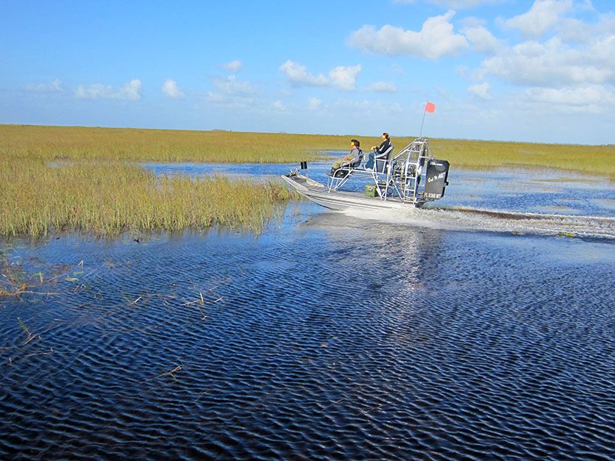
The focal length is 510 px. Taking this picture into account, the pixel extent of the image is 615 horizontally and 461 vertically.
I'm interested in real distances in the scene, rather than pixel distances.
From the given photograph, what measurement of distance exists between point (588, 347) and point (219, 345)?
454 cm

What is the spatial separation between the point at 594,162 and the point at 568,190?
1868 cm

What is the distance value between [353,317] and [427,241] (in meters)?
5.66

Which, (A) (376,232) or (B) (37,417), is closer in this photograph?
(B) (37,417)

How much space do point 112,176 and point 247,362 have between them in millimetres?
14761

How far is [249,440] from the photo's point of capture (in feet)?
14.2

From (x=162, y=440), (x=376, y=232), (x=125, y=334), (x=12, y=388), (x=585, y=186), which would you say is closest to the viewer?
(x=162, y=440)

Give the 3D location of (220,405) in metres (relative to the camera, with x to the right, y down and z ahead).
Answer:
(-0.83, 1.66, 4.87)

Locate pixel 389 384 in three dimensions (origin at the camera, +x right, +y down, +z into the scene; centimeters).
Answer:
(85, 160, 533)

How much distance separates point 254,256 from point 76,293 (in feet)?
12.3

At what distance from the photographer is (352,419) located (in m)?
4.67

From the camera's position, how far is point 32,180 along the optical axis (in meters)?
16.3

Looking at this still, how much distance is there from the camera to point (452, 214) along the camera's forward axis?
15.5 metres

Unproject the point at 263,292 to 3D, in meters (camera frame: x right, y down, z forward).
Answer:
(-0.70, 1.00, 8.25)

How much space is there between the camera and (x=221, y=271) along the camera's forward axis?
948cm

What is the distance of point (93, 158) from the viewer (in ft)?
101

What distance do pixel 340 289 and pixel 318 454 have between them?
14.6 feet

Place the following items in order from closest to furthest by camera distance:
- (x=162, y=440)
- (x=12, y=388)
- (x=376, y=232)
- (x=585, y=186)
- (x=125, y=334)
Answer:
1. (x=162, y=440)
2. (x=12, y=388)
3. (x=125, y=334)
4. (x=376, y=232)
5. (x=585, y=186)

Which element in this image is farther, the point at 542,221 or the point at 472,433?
the point at 542,221

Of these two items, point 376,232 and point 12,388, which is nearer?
point 12,388

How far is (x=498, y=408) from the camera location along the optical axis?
16.1 feet

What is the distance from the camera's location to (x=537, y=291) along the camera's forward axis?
8650 mm

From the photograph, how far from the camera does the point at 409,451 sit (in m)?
4.21
